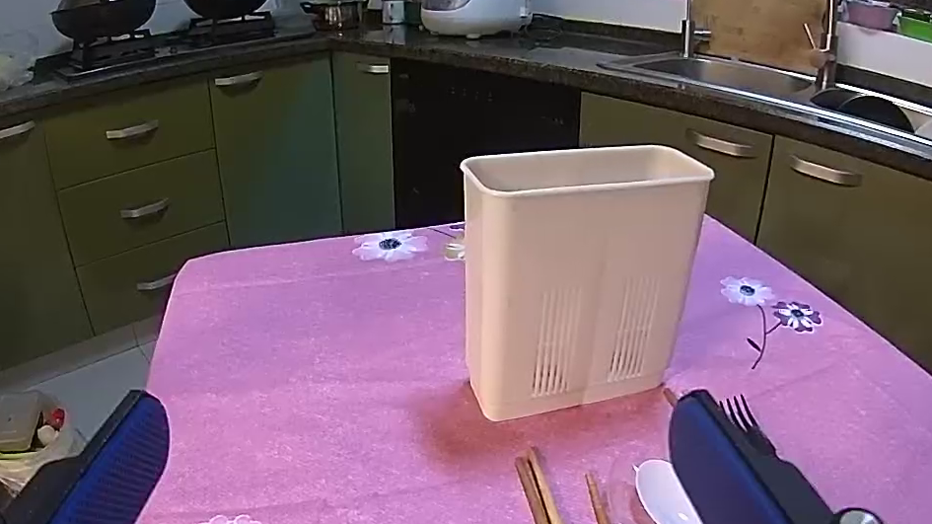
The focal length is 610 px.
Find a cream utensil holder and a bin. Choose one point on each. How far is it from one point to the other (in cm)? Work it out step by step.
Cream utensil holder: pixel (582, 279), depth ≈ 33.5 cm
Bin: pixel (15, 437), depth ≈ 100.5 cm
Difference in the image plane ≈ 101.0 cm
Depth difference = 100.5 − 33.5 = 67.0 cm
Straight-line distance = √(difference in the image plane² + depth difference²) = √(101.0² + 67.0²) = 121.2 cm
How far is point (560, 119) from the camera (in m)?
1.21
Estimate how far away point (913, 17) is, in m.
1.00
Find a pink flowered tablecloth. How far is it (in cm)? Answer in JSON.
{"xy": [325, 472], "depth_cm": 33.7}
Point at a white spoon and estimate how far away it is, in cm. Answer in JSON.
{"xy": [669, 516], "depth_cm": 28.1}
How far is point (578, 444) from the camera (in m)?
0.35
